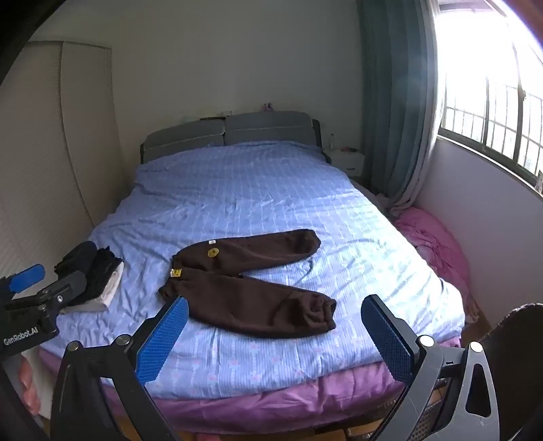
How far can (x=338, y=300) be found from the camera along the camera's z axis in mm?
559

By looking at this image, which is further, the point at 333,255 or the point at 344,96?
the point at 344,96

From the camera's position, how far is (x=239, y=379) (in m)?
0.39

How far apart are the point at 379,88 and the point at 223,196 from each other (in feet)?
5.59

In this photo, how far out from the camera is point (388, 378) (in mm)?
387

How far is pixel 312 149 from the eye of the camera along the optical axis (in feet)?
6.10

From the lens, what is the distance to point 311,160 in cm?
161.3

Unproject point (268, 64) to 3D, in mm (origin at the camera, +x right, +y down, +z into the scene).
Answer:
(-50, -1716, 1637)

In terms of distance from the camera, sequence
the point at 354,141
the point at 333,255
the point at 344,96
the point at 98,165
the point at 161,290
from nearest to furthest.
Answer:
the point at 161,290, the point at 333,255, the point at 98,165, the point at 344,96, the point at 354,141

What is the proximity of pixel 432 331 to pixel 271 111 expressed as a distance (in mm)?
2185

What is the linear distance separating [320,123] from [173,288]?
7.212 ft

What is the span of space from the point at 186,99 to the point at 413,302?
95.98 inches

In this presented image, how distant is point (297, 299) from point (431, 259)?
3.628 feet

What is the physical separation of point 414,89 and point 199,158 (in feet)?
5.98

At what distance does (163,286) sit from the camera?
1.982 feet

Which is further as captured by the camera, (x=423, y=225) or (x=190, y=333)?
(x=423, y=225)

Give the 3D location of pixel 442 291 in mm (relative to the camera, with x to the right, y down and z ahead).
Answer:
(571, 200, 515)

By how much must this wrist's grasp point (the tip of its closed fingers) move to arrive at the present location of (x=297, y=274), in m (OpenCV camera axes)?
(0.076, 0.096, 0.524)

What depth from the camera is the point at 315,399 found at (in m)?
0.39

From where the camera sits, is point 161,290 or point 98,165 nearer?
point 161,290

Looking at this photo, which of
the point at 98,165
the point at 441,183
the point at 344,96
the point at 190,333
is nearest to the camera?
the point at 190,333

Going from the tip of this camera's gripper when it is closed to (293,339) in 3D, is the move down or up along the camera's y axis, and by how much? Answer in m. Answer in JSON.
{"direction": "down", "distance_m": 0.228}

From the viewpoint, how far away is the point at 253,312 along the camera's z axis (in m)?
0.54

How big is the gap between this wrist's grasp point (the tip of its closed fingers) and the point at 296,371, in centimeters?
39.3

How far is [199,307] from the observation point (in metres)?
0.54

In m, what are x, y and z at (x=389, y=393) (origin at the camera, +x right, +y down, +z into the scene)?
(0.315, 0.437, 0.376)

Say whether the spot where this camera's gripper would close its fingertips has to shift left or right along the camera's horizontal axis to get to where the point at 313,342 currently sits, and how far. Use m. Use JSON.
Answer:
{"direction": "right", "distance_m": 0.096}
